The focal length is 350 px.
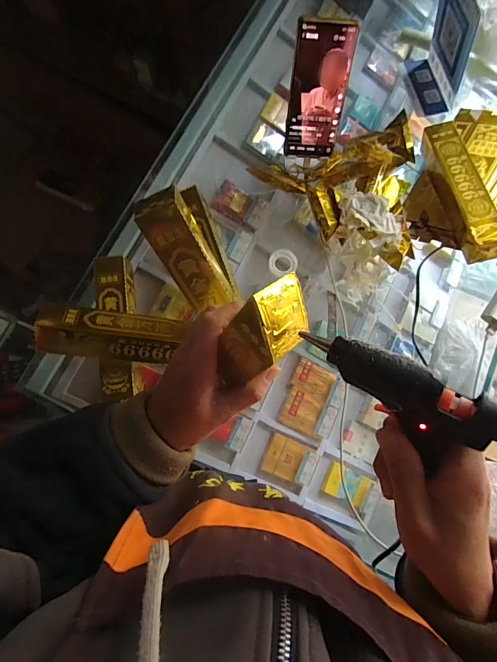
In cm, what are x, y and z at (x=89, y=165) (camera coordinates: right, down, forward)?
(-59.5, -61.9, 132.7)

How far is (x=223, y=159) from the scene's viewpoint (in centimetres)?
59.8

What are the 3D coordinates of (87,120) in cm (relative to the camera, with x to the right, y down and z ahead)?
(-56.9, -74.3, 125.5)

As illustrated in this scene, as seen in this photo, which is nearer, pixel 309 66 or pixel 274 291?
pixel 274 291

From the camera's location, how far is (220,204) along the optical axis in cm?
58.3

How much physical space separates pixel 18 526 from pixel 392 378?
0.912 feet

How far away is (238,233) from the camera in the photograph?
1.908 ft

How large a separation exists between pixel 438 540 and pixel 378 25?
0.900 metres

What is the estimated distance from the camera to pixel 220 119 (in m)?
0.603

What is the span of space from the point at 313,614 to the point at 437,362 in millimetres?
611

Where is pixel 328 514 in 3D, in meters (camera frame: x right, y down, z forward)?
(0.134, 0.310, 0.589)

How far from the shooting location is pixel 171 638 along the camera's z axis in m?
0.167

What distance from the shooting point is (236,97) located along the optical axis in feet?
2.015

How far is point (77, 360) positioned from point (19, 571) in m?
0.341

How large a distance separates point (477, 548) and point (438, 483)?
0.049 metres

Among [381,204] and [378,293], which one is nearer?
[381,204]

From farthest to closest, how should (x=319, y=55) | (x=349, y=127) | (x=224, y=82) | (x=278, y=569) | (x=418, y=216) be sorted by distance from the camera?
(x=349, y=127) > (x=224, y=82) > (x=418, y=216) > (x=319, y=55) > (x=278, y=569)

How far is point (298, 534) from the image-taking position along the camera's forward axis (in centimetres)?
24.5

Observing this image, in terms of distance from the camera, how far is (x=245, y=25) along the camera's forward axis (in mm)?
633

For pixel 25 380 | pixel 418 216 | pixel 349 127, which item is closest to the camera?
pixel 25 380

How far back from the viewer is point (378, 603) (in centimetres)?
22.3

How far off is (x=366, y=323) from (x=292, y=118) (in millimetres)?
364

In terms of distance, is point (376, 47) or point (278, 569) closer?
point (278, 569)
